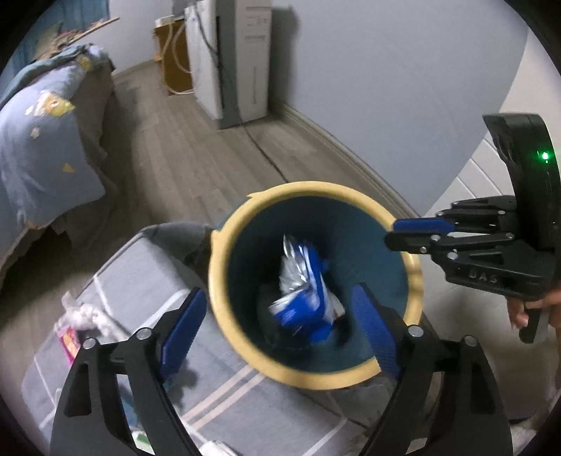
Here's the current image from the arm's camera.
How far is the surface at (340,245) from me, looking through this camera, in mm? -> 379
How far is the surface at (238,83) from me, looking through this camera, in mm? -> 666
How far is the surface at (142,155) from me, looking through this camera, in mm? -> 709
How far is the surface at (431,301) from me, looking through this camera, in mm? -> 418
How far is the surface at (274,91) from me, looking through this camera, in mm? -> 813
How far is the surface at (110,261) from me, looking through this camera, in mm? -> 243
